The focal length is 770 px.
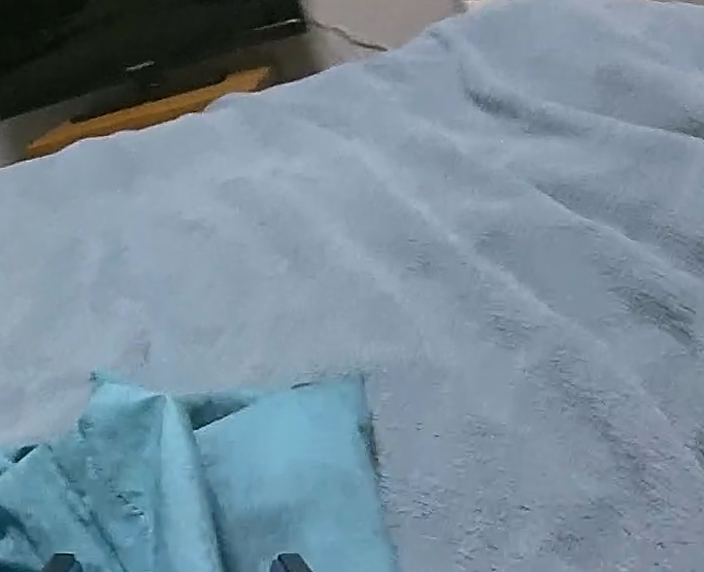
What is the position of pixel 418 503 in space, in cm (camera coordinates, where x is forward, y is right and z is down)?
(24.3, 2.3, 6.9)

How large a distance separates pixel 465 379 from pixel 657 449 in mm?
83

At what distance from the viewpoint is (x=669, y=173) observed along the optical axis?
1.179 ft

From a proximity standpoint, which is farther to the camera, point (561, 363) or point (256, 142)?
point (256, 142)

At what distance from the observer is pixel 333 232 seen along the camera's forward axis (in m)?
0.427

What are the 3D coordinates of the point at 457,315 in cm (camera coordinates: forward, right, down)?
(32.8, 4.5, 1.2)

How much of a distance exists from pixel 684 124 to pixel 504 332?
0.190 meters

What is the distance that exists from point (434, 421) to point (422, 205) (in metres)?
0.178

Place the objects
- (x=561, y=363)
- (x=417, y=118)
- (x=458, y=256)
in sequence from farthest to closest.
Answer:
(x=417, y=118)
(x=458, y=256)
(x=561, y=363)

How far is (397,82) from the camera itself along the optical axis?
0.656 metres

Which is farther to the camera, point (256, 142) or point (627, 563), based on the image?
point (256, 142)

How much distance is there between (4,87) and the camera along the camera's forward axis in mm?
1626

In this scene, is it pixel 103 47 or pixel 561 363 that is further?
pixel 103 47

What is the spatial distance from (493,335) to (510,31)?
433 mm

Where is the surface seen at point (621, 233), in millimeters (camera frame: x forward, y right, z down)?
(344, 126, -27)

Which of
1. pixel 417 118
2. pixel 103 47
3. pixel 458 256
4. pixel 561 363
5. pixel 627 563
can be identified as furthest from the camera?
pixel 103 47

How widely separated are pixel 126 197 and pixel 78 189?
0.076 metres

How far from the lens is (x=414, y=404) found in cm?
28.5

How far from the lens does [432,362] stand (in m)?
0.304

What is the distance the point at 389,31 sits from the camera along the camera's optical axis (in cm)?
178.6

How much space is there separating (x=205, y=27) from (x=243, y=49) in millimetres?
147

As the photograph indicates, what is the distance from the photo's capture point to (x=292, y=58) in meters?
1.807

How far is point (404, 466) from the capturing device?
10.19 inches
